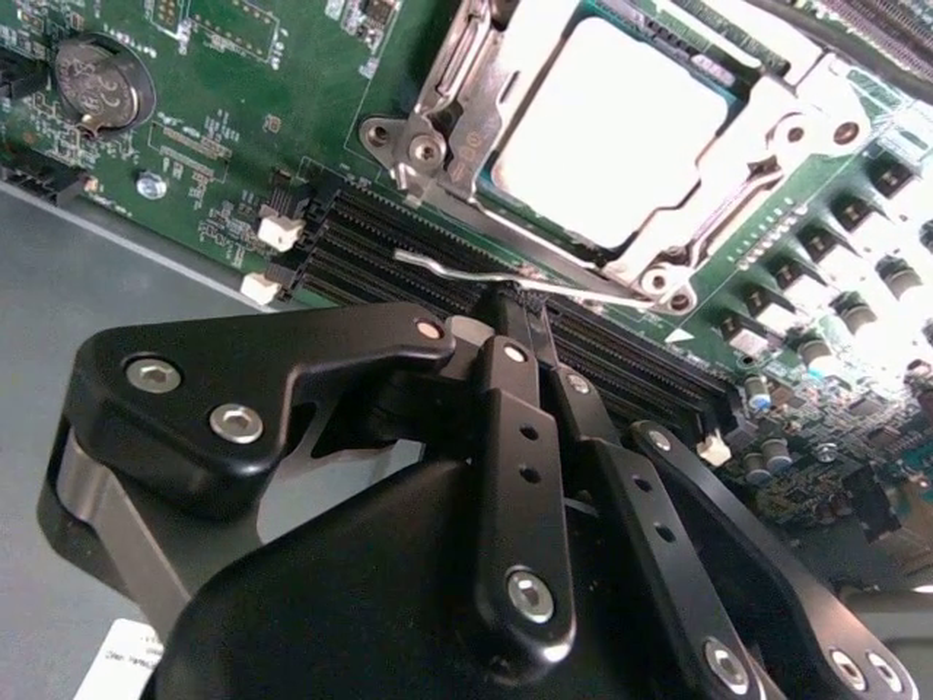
- Tell me how far into the scene the coin battery sits, measured from the camera. In inches, please. Format: JSON
- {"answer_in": 5.5}
- Judging by the image, how wide do you think the coin battery is (inches)? Format: JSON
- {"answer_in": 0.9}
- How far does the camera sit from the cpu (inches)? Format: JSON
- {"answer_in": 5.0}
- How far is the cover at (x=455, y=88) away from the cpu at (x=611, y=124) (inches)? Format: JSON
- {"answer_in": 1.4}
- Work out how far the cover is from the camera's viewpoint. In inches, please. Format: JSON
- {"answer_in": 5.1}
